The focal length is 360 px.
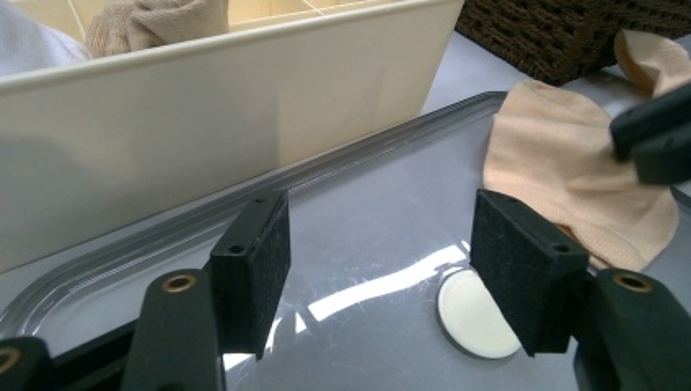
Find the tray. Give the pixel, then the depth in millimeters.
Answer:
[367, 196], 177 millimeters

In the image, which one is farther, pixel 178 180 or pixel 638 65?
pixel 638 65

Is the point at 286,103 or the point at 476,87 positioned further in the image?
the point at 476,87

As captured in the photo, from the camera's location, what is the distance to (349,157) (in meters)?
0.19

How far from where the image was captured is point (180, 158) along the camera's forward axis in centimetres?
13.9

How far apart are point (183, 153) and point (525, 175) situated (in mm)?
168

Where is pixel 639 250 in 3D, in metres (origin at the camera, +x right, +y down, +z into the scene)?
(0.139, 0.026, 0.166)

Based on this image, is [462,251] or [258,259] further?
[462,251]

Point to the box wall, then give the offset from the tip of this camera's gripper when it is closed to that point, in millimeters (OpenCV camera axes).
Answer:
(202, 106), offset (-61, -40, 14)

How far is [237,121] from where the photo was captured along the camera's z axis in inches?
5.58

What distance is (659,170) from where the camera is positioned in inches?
5.56

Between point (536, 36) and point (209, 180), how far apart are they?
0.25 metres

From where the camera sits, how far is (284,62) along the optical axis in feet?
0.44

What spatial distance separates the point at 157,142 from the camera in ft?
0.42

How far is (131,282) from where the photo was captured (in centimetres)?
13.7

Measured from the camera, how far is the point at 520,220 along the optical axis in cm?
7.2

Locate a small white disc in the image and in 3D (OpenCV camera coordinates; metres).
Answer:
(476, 315), at (0.051, 0.046, 0.136)

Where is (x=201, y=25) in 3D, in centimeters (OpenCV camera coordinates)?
(-5.0, -5.8, 12.0)

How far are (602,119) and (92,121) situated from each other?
257 mm

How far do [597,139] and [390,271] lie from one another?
0.438 ft
